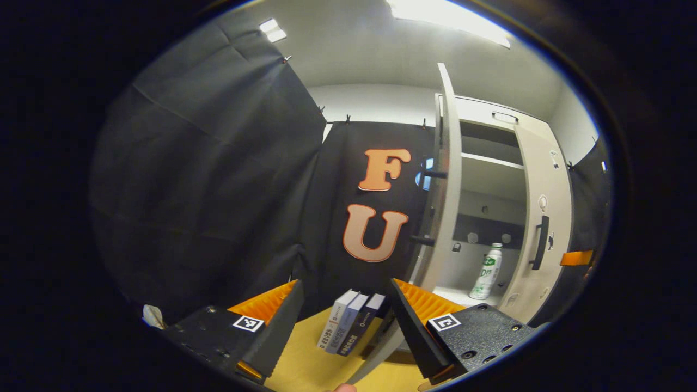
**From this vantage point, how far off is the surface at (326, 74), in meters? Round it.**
2.20

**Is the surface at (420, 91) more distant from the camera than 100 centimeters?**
Yes

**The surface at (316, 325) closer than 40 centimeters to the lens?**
No

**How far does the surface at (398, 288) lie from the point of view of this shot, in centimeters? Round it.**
12

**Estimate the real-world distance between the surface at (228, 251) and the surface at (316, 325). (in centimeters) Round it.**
50

